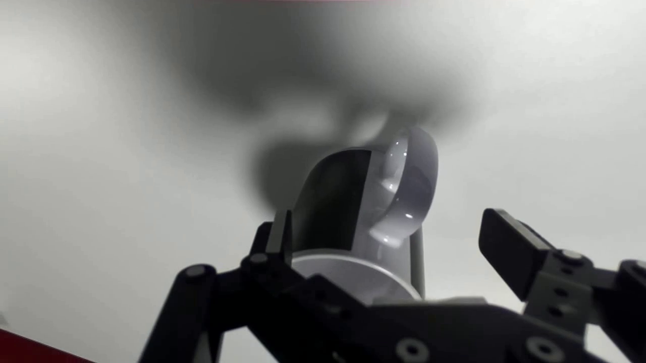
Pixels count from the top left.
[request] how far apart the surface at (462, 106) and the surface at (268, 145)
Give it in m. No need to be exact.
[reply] 0.13 meters
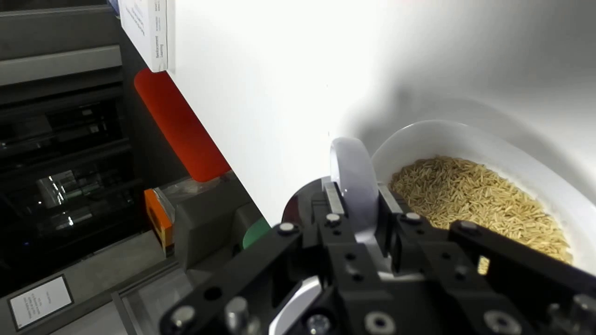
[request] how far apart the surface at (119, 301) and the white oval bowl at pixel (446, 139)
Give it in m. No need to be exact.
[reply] 2.61 meters
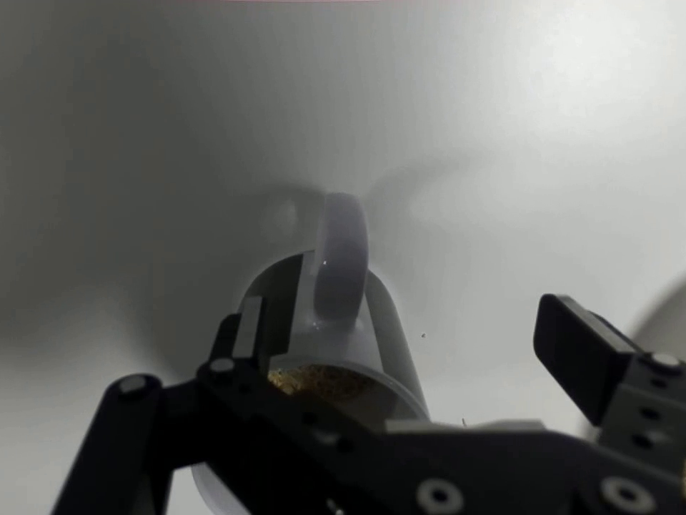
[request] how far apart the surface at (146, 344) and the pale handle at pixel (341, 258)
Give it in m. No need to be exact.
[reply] 0.16 meters
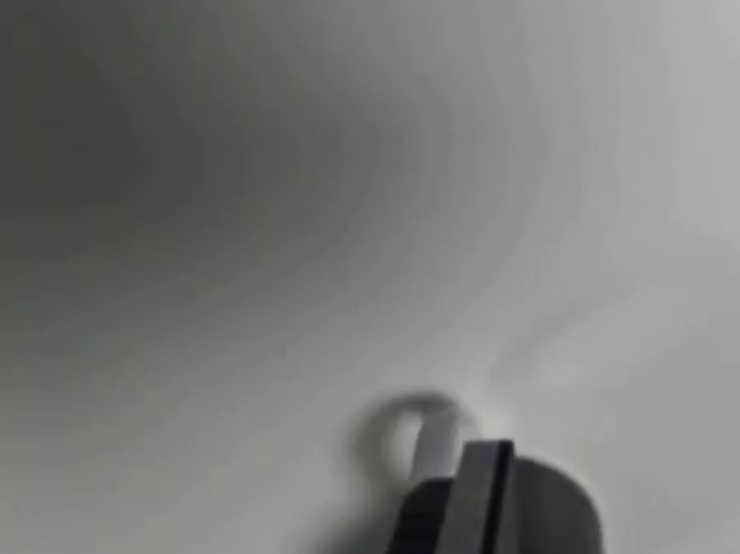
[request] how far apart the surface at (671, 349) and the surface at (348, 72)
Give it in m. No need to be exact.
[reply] 0.16 meters
